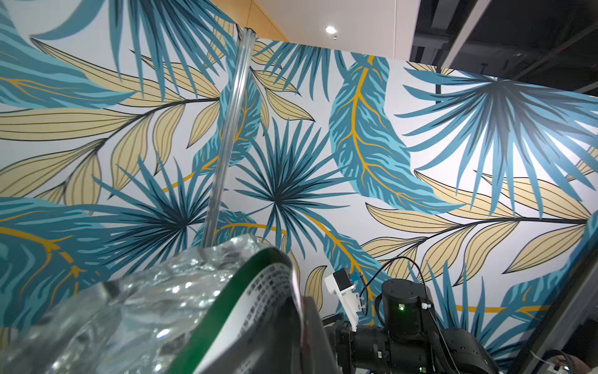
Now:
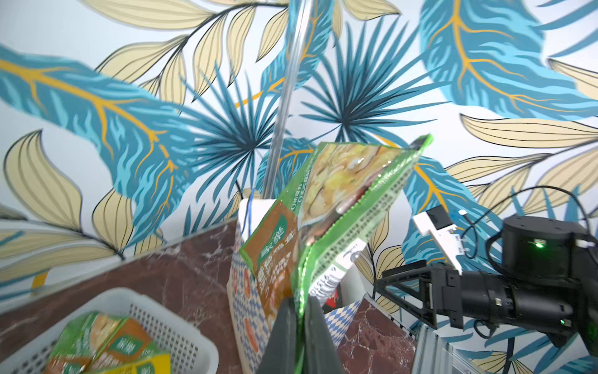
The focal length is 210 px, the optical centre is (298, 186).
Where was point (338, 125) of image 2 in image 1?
[271, 203]
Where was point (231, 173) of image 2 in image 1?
[159, 255]
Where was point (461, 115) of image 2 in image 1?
[366, 204]
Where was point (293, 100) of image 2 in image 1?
[228, 176]
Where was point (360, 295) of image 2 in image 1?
out of view
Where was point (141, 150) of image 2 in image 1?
[32, 265]
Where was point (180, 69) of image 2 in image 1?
[94, 171]
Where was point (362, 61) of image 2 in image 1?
[287, 151]
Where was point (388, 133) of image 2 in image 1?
[314, 214]
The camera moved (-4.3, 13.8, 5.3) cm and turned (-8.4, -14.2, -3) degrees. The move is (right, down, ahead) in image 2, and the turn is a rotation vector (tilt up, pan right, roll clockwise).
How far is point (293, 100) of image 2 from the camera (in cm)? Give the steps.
In image 1: (228, 176)
Lens distortion: small, but non-square pixels can throw off triangulation
Depth by eye ≈ 80.5 cm
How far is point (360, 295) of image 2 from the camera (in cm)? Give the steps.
In image 1: out of view, so can't triangulate
Depth by eye ≈ 35.2 cm
